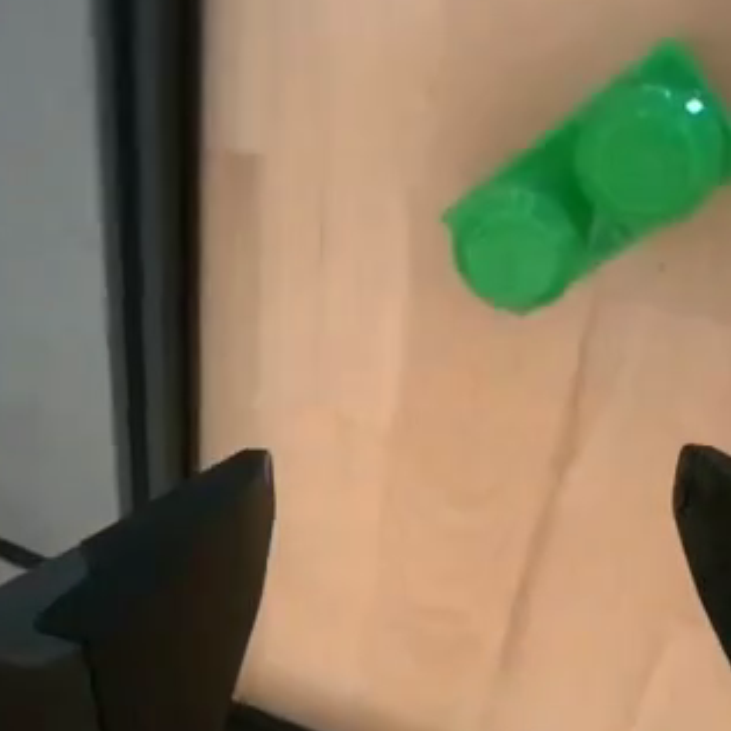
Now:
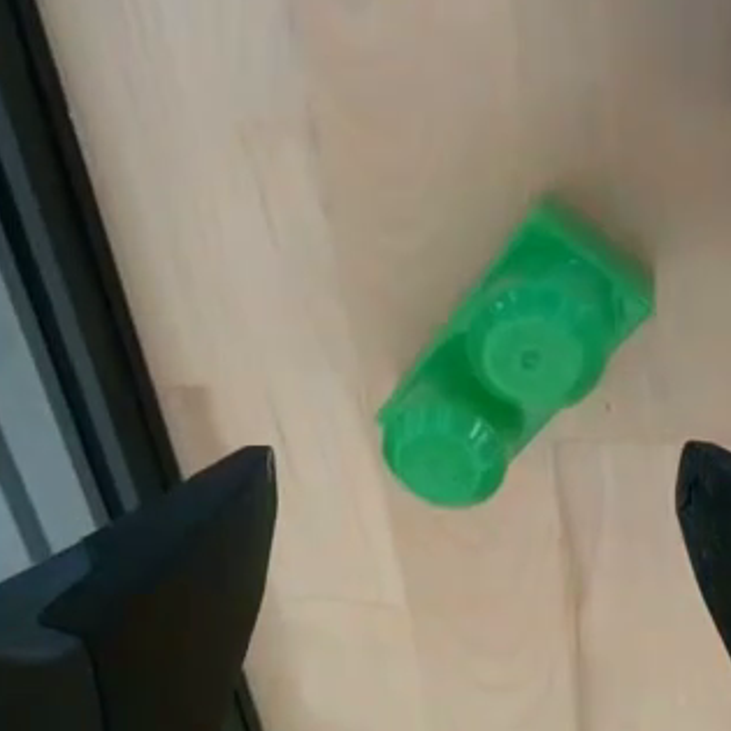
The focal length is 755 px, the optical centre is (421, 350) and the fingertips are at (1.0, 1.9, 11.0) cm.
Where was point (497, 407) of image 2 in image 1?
[590, 209]
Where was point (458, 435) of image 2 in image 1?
[543, 224]
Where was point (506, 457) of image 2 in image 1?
[581, 263]
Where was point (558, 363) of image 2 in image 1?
[669, 174]
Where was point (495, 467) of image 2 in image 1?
[563, 275]
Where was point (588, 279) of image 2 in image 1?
[712, 109]
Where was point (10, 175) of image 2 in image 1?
out of view
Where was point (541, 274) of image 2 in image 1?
[676, 89]
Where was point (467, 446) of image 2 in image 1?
[548, 239]
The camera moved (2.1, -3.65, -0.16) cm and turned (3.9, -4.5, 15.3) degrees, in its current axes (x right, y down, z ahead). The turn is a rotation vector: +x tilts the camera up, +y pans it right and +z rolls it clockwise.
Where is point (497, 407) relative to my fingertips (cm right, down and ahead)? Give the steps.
Match in image 1: (590, 209)
Lens distortion: small
With the camera's turn undone = (590, 209) rotated by (-3.9, 4.5, -15.3) degrees = (613, 211)
Shift in y = 211 - 407 = -196 px
Pixels from centre = 211 - 350 = -139 px
Depth = (focal length * move down - pixels from centre * move ahead) / shift = (755 * (-3.65) - (-139) * (-0.16)) / (-196) = (-2755.75 - 22.24) / (-196) = -2777.99 / (-196) = 14.2 cm
Right of the camera = (x - centre x) * depth / focal length = (497 - 421) * 14.2 / 755 = 1.4 cm
Down from the camera = (y - centre y) * depth / focal length = (407 - 350) * 14.2 / 755 = 1.1 cm
From the fingertips = (right, down, depth) - fingertips = (1.4, 1.1, 14.2) - (1.0, 1.9, 11.0) = (0.4, -0.8, 3.2) cm
Between the fingers? no
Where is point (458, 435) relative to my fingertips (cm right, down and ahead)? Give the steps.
Match in image 1: (543, 224)
Lens distortion: small
With the camera's turn undone = (543, 224) rotated by (-3.9, 4.5, -15.3) degrees = (571, 239)
Shift in y = 239 - 435 = -196 px
Pixels from centre = 239 - 350 = -111 px
Depth = (focal length * move down - pixels from centre * move ahead) / shift = (755 * (-3.65) - (-111) * (-0.16)) / (-196) = (-2755.75 - 17.76) / (-196) = -2773.51 / (-196) = 14.2 cm
Right of the camera = (x - centre x) * depth / focal length = (458 - 421) * 14.2 / 755 = 0.7 cm
Down from the camera = (y - centre y) * depth / focal length = (435 - 350) * 14.2 / 755 = 1.6 cm
From the fingertips = (right, down, depth) - fingertips = (0.7, 1.6, 14.2) - (1.0, 1.9, 11.0) = (-0.3, -0.3, 3.2) cm
Between the fingers? no
